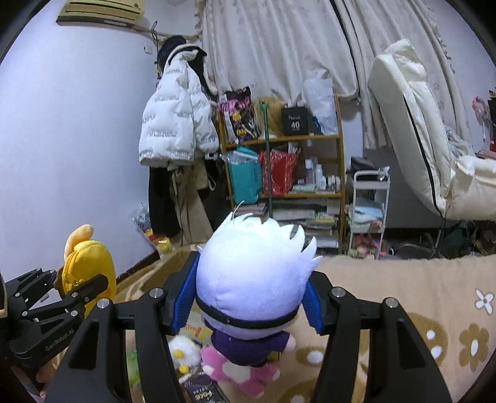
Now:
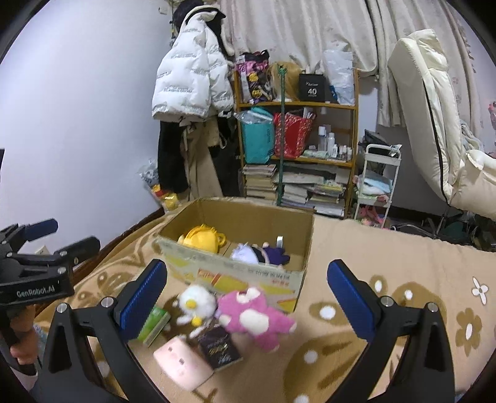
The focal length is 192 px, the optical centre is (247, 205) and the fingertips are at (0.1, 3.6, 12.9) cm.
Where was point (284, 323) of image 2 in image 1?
[267, 371]
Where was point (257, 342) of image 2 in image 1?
[241, 389]
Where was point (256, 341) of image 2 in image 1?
[241, 388]
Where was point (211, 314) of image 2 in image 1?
[197, 363]
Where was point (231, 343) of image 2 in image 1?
[216, 389]
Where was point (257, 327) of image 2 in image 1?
[241, 375]
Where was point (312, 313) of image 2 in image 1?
[299, 359]
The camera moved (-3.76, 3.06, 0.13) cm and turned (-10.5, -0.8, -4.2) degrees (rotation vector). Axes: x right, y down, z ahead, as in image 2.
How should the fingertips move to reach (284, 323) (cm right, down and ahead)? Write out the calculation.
Match in image 1: (267, 371)
Lens distortion: too large to triangulate
Estimated depth ~ 22.8 cm
Right of the camera ~ 5.2 cm
Down from the camera ~ 16.4 cm
From the fingertips = (right, down, depth) - fingertips = (5.2, 16.4, 22.8) - (0.1, 3.6, 12.9) = (5.1, 12.8, 9.9) cm
Between the fingers? no
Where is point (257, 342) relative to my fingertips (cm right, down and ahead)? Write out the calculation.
Match in image 1: (241, 389)
Lens distortion: too large to triangulate
Estimated depth ~ 22.3 cm
Right of the camera ~ 1.4 cm
Down from the camera ~ 19.5 cm
From the fingertips = (right, down, depth) - fingertips = (1.4, 19.5, 22.3) - (0.1, 3.6, 12.9) = (1.3, 15.9, 9.4) cm
Between the fingers? no
